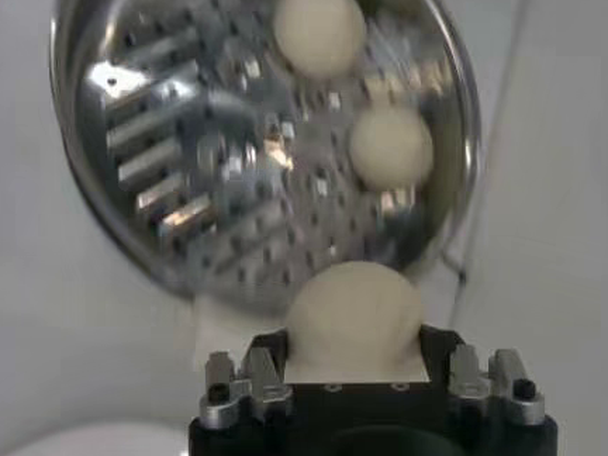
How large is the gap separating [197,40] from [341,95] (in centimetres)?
12.3

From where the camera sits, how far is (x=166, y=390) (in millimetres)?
457

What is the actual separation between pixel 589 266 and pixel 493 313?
123 millimetres

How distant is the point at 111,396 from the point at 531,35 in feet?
2.367

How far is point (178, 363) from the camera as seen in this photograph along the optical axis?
464mm

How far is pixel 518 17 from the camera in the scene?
70.2 centimetres

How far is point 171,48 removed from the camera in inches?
13.82

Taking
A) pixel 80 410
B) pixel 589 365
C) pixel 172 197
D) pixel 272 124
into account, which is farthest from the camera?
pixel 589 365

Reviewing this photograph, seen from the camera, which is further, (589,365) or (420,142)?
(589,365)

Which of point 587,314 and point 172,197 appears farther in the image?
point 587,314

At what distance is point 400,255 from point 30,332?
33.2cm

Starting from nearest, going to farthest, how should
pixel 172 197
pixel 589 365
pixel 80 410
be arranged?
pixel 172 197
pixel 80 410
pixel 589 365

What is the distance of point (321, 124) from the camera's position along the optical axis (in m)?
0.391

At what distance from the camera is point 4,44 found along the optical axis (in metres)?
0.449

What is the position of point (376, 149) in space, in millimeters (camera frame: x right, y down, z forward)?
(60, -64, 381)

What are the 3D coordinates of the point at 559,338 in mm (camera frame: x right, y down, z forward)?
(295, 127, 513)

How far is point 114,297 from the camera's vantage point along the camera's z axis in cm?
45.1

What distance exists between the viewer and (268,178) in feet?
1.210

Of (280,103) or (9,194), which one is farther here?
(9,194)

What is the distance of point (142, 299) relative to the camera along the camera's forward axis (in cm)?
46.0

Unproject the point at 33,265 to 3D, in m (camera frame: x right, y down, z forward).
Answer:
(-0.243, 0.034, 0.431)

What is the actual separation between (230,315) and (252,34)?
0.223m
